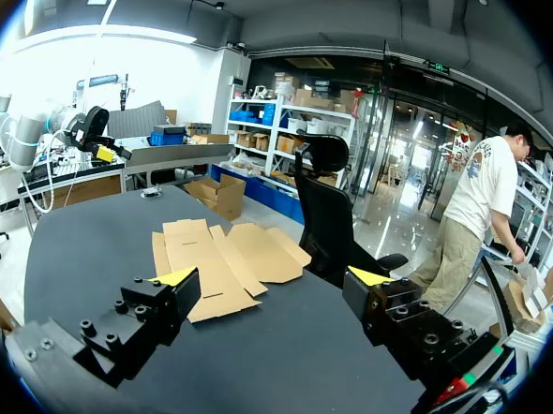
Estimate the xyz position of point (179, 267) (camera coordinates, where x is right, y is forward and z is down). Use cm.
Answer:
(-22.1, 39.9, 13.9)

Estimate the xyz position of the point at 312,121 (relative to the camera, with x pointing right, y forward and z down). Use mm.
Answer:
(496, 2494, -1169)

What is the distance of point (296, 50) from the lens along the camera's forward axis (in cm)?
268.7

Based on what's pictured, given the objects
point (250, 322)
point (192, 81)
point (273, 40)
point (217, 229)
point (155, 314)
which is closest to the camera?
point (155, 314)

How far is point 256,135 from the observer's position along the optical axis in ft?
9.786

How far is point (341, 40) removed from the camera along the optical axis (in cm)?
201.2

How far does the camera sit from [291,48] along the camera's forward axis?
2.721 meters

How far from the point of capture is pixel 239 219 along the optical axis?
2248 millimetres

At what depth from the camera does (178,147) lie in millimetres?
1767

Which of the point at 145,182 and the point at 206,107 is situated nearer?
the point at 145,182

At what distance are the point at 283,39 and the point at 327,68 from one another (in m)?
1.394

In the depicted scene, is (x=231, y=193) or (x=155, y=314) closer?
(x=155, y=314)

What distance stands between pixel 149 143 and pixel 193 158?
0.686 metres

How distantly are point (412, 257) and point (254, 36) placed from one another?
4.180 meters

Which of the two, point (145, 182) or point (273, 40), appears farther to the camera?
point (273, 40)

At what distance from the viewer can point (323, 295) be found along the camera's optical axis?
16.24 inches

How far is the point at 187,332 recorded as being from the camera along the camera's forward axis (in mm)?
264

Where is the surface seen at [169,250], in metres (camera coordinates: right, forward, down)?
(-0.276, 0.447, 0.114)

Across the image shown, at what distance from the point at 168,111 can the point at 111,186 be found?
2.290 m

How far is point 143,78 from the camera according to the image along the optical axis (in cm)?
213.8

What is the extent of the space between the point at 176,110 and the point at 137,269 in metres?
3.449

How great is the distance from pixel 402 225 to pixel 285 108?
2.767m

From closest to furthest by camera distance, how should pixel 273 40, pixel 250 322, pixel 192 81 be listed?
pixel 250 322
pixel 273 40
pixel 192 81
